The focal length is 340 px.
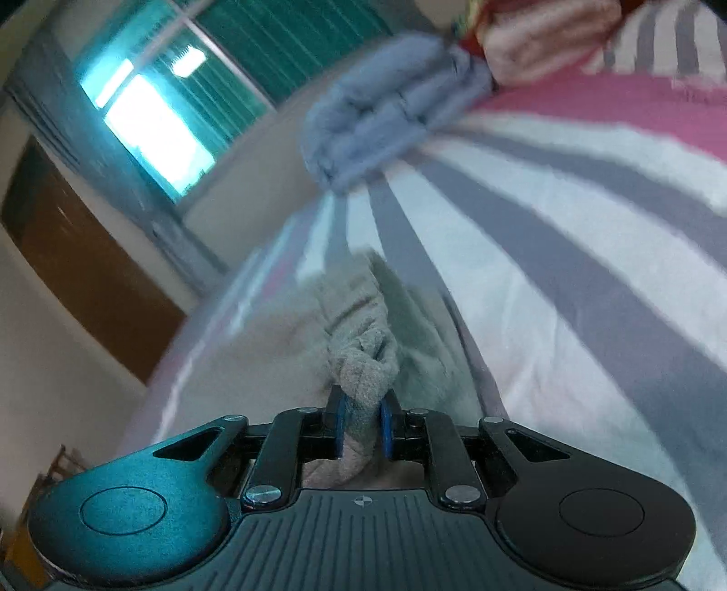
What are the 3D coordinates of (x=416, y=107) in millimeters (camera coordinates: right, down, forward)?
(111, -490, 709)

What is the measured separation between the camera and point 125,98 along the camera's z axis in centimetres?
121.6

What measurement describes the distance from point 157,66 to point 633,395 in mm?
2127

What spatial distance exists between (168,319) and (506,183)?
2.03m

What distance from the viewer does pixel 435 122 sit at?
722mm

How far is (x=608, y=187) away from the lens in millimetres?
242

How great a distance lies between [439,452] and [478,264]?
25.9 centimetres

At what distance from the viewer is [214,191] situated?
154.0 cm

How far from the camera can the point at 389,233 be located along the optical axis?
0.49 metres

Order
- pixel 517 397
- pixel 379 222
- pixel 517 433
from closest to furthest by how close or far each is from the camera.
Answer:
pixel 517 433
pixel 517 397
pixel 379 222

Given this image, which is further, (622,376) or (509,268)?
(509,268)

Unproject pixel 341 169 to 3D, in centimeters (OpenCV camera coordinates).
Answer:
(-7.6, -35.9, 81.1)

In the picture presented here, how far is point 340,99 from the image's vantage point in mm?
718

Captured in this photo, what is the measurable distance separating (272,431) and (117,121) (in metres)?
2.13

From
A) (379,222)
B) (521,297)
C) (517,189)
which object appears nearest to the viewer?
(521,297)

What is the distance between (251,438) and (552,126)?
1.744 feet

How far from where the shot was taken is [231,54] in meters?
1.23

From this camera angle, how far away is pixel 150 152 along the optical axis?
142.6cm

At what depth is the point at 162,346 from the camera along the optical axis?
1895 millimetres

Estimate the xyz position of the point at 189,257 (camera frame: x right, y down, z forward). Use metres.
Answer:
(-0.940, -0.274, 1.557)

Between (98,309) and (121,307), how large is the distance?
21.6cm

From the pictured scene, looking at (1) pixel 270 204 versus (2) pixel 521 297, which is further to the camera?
(1) pixel 270 204

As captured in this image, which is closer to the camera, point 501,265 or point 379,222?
point 501,265
